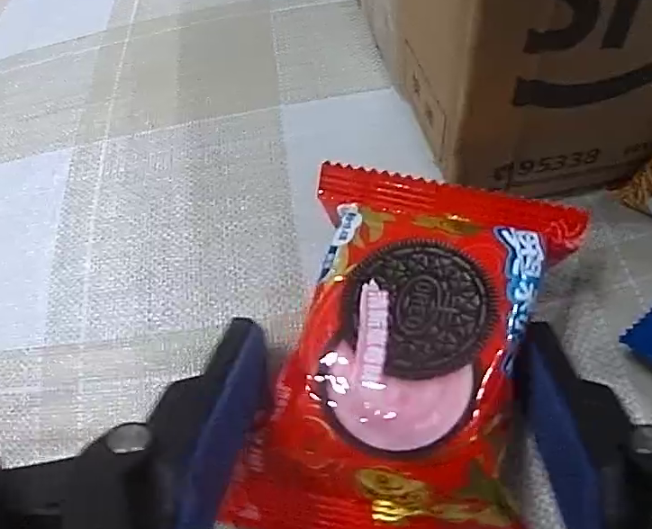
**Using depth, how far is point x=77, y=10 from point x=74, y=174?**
121 millimetres

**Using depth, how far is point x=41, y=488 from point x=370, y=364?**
64 millimetres

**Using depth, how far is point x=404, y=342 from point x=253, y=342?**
32 millimetres

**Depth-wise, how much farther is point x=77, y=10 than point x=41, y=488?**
169 millimetres

